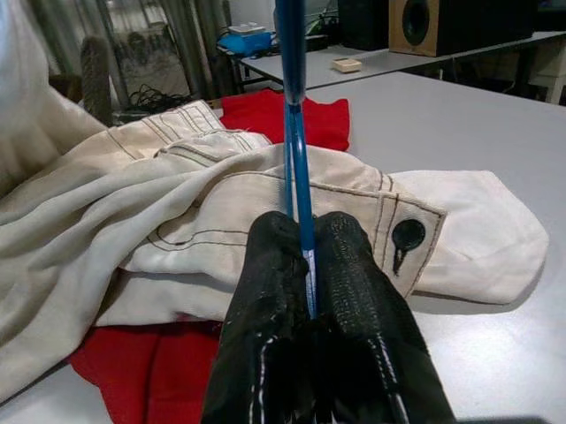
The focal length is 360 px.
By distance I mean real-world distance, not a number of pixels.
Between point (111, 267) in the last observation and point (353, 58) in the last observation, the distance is 91.7 cm.
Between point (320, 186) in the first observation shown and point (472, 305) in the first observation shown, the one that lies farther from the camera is point (472, 305) in the first observation shown.
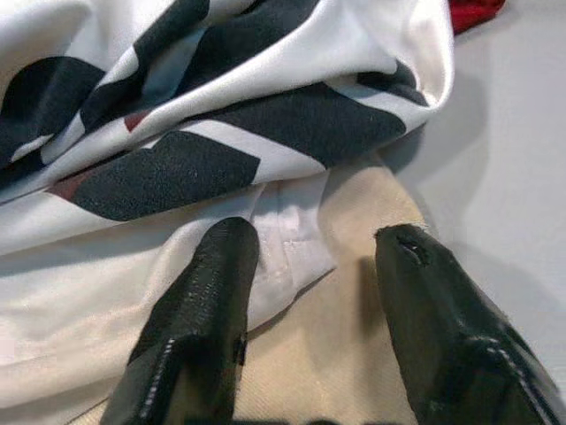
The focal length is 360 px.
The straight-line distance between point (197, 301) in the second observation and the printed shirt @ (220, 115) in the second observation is 5.6 cm.
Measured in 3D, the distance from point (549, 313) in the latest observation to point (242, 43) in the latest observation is 11.8 cm.
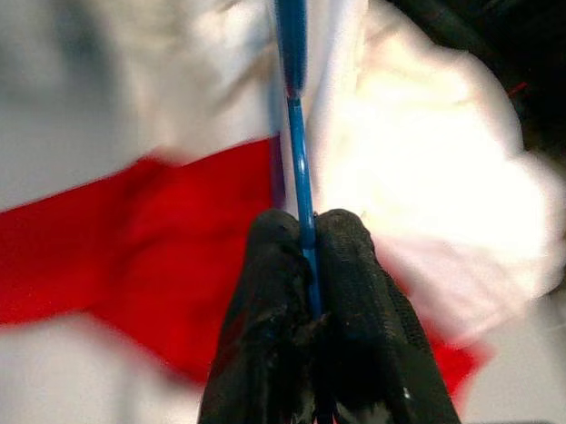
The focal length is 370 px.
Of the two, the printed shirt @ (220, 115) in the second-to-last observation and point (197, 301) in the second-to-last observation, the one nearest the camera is point (197, 301) in the second-to-last observation.
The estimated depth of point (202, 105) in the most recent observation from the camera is 21.8 cm.
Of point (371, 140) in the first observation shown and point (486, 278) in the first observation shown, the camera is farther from point (371, 140) in the first observation shown.
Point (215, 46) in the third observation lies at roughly 22.8 cm from the camera.
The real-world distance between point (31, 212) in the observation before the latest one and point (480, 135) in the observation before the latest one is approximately 15.9 cm.
